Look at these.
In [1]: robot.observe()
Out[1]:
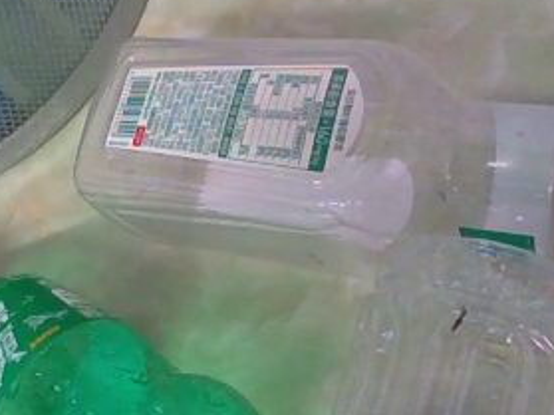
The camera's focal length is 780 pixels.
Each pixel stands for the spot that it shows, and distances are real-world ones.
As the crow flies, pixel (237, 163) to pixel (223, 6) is 0.12 m.
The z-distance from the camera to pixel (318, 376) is 0.24 m.
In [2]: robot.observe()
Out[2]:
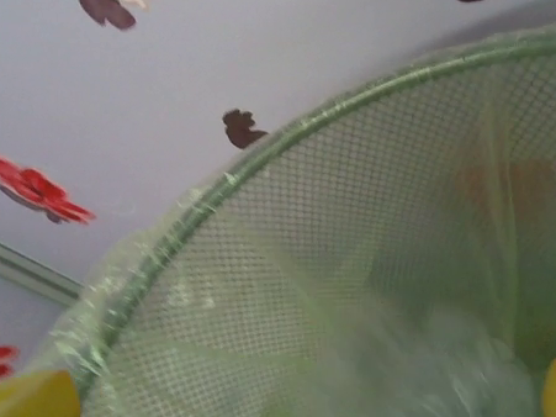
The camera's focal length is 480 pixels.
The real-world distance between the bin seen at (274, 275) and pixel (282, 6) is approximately 0.14 m.
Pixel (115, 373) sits 0.18 m from the camera.
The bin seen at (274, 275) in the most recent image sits 0.21 m from the camera.
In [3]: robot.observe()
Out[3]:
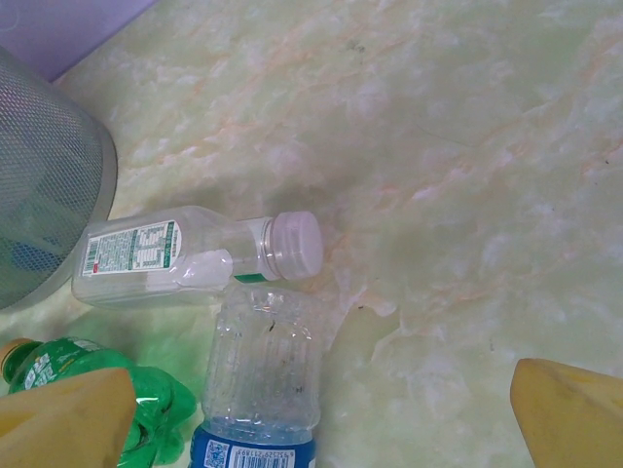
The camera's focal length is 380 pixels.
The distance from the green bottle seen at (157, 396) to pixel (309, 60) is 0.27 m.
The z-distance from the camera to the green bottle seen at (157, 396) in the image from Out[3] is 0.22 m.
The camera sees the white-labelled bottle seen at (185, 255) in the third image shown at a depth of 0.22 m.
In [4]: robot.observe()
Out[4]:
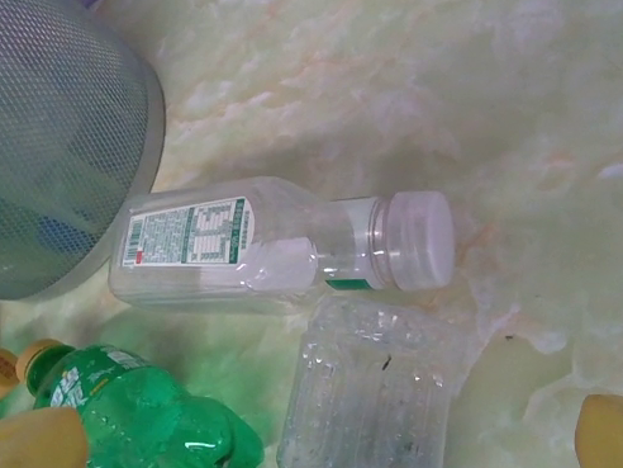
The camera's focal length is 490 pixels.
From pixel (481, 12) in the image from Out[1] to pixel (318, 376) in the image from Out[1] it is 0.13 m.
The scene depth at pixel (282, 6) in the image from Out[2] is 0.24 m.
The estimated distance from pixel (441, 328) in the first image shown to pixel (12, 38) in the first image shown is 0.19 m.
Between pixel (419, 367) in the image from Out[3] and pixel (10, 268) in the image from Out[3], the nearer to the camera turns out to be pixel (419, 367) in the image from Out[3].
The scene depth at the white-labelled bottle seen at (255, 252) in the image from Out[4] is 0.21 m.
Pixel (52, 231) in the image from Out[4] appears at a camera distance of 0.30 m.
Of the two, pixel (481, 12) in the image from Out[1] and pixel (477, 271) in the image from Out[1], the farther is pixel (481, 12) in the image from Out[1].
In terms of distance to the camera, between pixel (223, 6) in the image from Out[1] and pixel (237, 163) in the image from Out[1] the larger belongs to pixel (223, 6) in the image from Out[1].
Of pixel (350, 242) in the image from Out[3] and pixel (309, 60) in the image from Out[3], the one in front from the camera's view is pixel (350, 242) in the image from Out[3].
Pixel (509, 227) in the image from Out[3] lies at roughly 0.22 m from the camera.
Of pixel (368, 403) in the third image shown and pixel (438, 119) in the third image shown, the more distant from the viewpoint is pixel (438, 119) in the third image shown.
